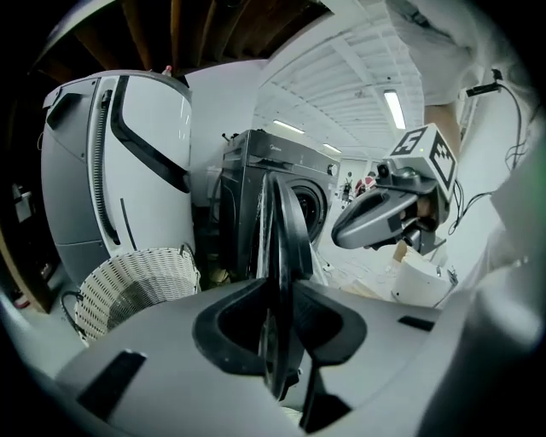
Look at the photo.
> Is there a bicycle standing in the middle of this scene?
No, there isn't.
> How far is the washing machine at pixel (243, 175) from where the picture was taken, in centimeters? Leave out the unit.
45.0
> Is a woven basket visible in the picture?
Yes, it is.
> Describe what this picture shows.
A wide-angle view past a black-jawed gripper shows a dark front-loading washing machine, a pale woven basket, a large white and grey object, and another gripper-like device with a marker cube in a bright white room.
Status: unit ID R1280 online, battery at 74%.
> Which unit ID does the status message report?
The unit ID is R1280.
